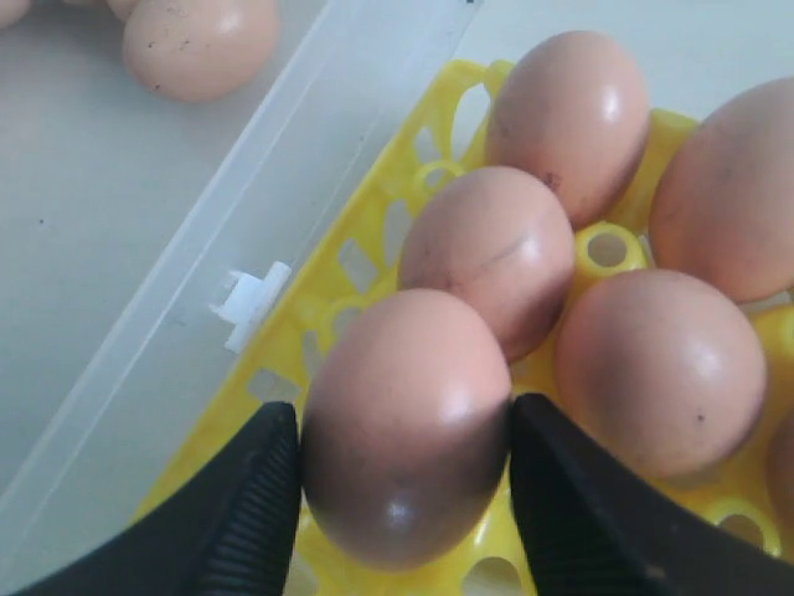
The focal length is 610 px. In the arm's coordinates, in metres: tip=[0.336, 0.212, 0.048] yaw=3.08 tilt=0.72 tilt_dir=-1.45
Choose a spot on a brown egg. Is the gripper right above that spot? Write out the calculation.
Brown egg: at (406, 373)
Where the gripper would land: (403, 446)
Gap right in the image ~ 0.002 m
Gap up in the image ~ 0.011 m
Image right, in the arm's axes = (cos(yaw), sin(yaw)) = (cos(3.08), sin(3.08)) = (-0.998, 0.062)
Image up, in the arm's axes = (-sin(yaw), cos(yaw)) = (-0.062, -0.998)
Move = gap right * image right + gap up * image up = 0.002 * (-0.998, 0.062) + 0.011 * (-0.062, -0.998) = (-0.003, -0.011) m
New position = tip + move = (0.336, 0.212) + (-0.003, -0.011) = (0.333, 0.201) m
Distance to move = sqrt((-0.003)**2 + (-0.011)**2) = 0.011 m
Lined up (within 0.02 m)? 0.011 < 0.02, so yes
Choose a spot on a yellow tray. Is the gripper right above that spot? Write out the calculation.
Yellow tray: at (326, 327)
Where the gripper would land: (403, 446)
Gap right in the image ~ -0.024 m
Gap up in the image ~ 0.033 m
Image right, in the arm's axes = (cos(yaw), sin(yaw)) = (cos(3.08), sin(3.08)) = (-0.998, 0.062)
Image up, in the arm's axes = (-sin(yaw), cos(yaw)) = (-0.062, -0.998)
Move = gap right * image right + gap up * image up = -0.024 * (-0.998, 0.062) + 0.033 * (-0.062, -0.998) = (0.022, -0.034) m
New position = tip + move = (0.336, 0.212) + (0.022, -0.034) = (0.358, 0.178) m
Distance to move = sqrt(0.022**2 + (-0.034)**2) = 0.040 m
Lined up (within 0.02 m)? 0.040 >= 0.02, so no
